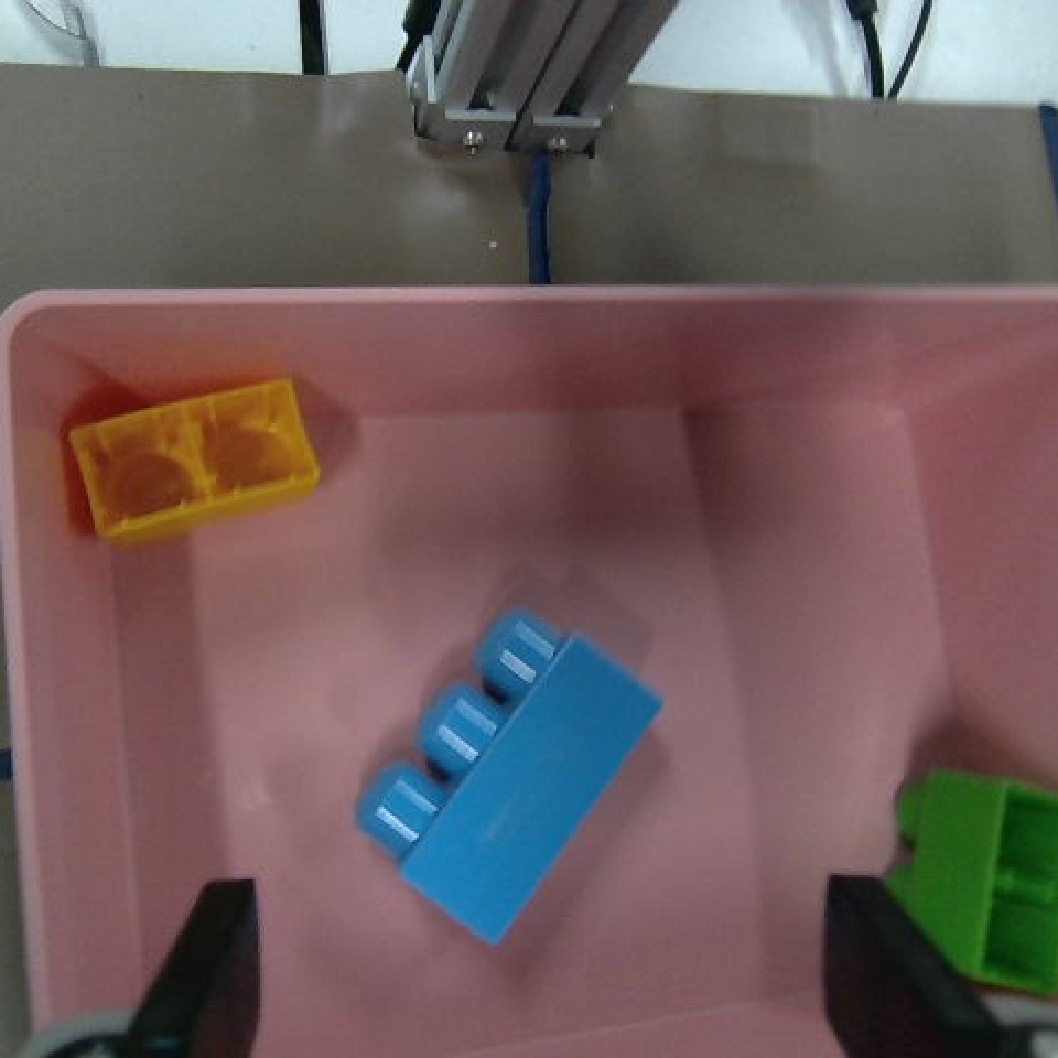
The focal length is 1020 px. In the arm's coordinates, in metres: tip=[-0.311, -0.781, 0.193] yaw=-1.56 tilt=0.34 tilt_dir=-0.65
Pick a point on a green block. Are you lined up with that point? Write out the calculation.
Green block: at (988, 880)
Where the gripper would land: (403, 800)
Offset right in the picture ≈ 0.187 m
Offset up in the picture ≈ -0.030 m
Picture right, in the arm's axes = (cos(yaw), sin(yaw)) = (cos(-1.56), sin(-1.56)) = (0.011, -1.000)
Picture up, in the arm's axes = (-sin(yaw), cos(yaw)) = (1.000, 0.011)
Move = offset right * picture right + offset up * picture up = 0.187 * (0.011, -1.000) + (-0.030) * (1.000, 0.011) = (-0.028, -0.187) m
New position = tip + move = (-0.311, -0.781) + (-0.028, -0.187) = (-0.339, -0.968) m
Length of the move = sqrt((-0.028)^2 + (-0.187)^2) = 0.189 m
Lined up (within 0.02 m)? 0.189 >= 0.02, so no
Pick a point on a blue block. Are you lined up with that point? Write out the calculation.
Blue block: at (523, 754)
Where the gripper would land: (403, 800)
Offset right in the picture ≈ 0.037 m
Offset up in the picture ≈ 0.014 m
Picture right, in the arm's axes = (cos(yaw), sin(yaw)) = (cos(-1.56), sin(-1.56)) = (0.011, -1.000)
Picture up, in the arm's axes = (-sin(yaw), cos(yaw)) = (1.000, 0.011)
Move = offset right * picture right + offset up * picture up = 0.037 * (0.011, -1.000) + 0.014 * (1.000, 0.011) = (0.014, -0.037) m
New position = tip + move = (-0.311, -0.781) + (0.014, -0.037) = (-0.297, -0.818) m
Length of the move = sqrt(0.014^2 + (-0.037)^2) = 0.040 m
Lined up (within 0.02 m)? 0.040 >= 0.02, so no
